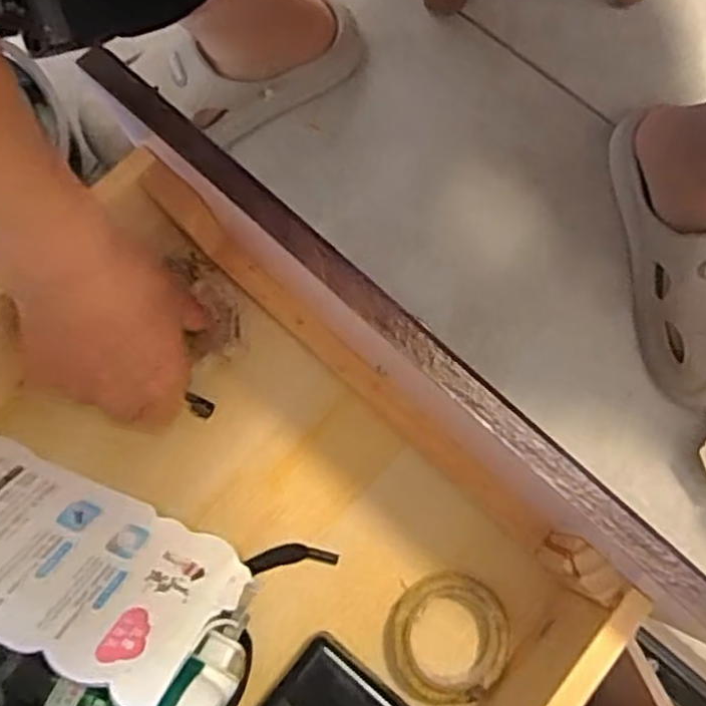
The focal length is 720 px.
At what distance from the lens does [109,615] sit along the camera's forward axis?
1.236ft

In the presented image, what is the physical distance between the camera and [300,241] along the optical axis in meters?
0.300

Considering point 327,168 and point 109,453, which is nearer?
point 109,453

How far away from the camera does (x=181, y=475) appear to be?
429 mm

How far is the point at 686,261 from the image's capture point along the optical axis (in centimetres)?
49.9

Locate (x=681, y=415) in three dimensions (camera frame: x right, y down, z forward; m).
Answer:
(0.266, 0.048, 0.557)

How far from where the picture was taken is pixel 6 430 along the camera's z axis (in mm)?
429

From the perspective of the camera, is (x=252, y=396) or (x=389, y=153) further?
(x=389, y=153)

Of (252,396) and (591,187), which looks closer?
(252,396)

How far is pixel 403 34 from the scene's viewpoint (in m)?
0.612

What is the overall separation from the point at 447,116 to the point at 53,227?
1.313 feet

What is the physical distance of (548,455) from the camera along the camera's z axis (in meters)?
0.275

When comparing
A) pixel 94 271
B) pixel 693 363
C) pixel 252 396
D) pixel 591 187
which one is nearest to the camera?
pixel 94 271

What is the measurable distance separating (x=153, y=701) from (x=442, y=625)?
0.148 metres

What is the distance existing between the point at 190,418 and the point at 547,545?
20.9 cm

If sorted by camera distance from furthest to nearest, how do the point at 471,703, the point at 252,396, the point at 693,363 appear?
the point at 693,363 > the point at 252,396 > the point at 471,703

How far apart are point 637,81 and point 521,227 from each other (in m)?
0.163

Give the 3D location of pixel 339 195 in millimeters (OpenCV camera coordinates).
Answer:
(-8, -143, 626)

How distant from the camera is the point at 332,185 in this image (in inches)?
24.72

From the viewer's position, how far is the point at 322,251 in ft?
0.982

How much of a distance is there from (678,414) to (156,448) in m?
0.390

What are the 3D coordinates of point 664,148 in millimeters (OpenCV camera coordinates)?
(237, -155, 502)
